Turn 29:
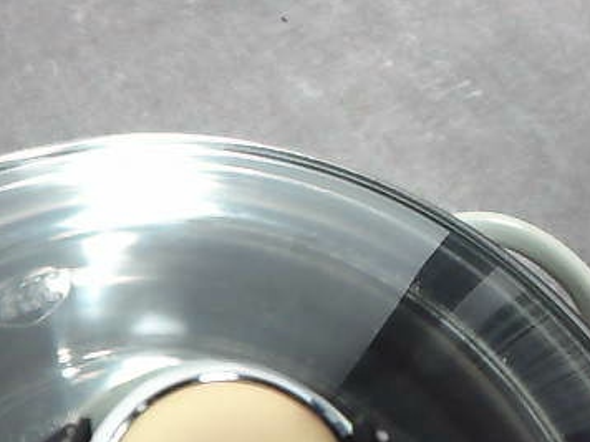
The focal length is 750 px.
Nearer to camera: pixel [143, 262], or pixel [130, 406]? pixel [130, 406]
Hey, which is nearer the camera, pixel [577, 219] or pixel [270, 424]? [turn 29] pixel [270, 424]
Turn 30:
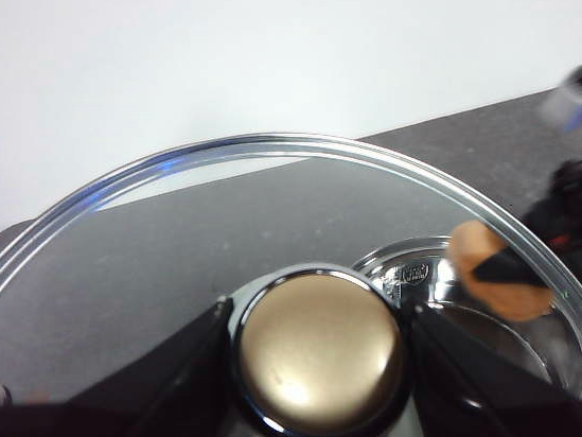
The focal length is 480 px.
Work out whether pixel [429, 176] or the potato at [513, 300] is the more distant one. potato at [513, 300]
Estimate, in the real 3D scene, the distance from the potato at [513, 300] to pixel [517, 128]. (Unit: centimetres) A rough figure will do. 64
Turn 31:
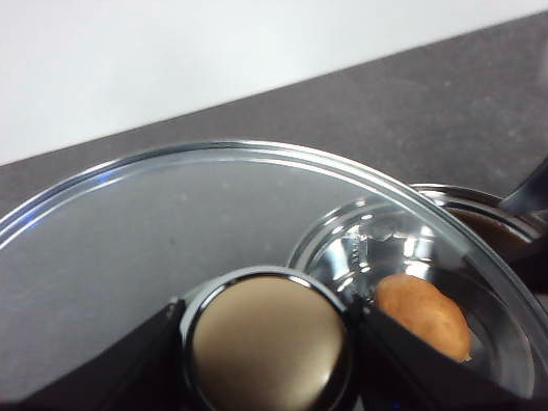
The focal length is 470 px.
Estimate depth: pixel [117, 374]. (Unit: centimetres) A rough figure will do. 9
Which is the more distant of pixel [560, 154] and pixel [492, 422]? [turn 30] pixel [560, 154]
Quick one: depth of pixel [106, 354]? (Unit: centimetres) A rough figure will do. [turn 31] 9
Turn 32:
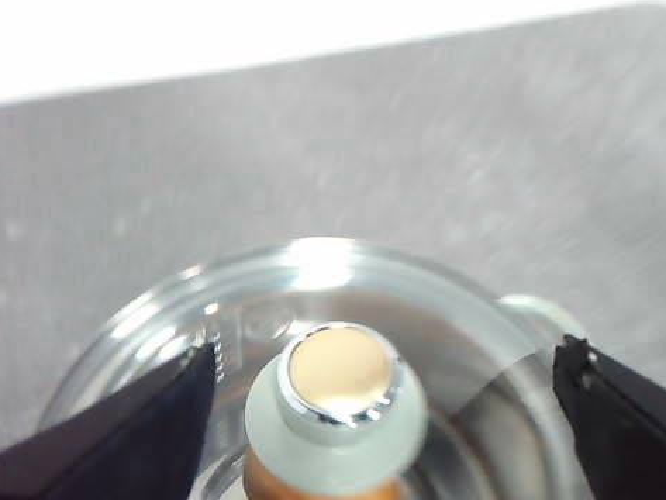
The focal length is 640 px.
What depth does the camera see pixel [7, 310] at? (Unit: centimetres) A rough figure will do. 49
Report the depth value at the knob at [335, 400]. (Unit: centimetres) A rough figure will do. 23
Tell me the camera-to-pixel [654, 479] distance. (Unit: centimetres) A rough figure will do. 9
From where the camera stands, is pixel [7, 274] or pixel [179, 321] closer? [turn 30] pixel [7, 274]
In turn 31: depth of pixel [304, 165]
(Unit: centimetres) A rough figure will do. 22
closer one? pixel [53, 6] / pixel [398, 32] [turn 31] pixel [53, 6]
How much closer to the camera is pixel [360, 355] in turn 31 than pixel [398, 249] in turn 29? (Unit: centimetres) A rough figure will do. 11
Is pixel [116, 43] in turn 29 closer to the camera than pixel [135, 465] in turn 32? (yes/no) No
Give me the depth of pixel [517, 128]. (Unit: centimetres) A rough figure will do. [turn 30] 88
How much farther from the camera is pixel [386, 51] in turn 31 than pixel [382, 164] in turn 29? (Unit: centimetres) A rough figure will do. 41
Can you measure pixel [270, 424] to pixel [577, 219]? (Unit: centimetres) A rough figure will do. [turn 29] 35
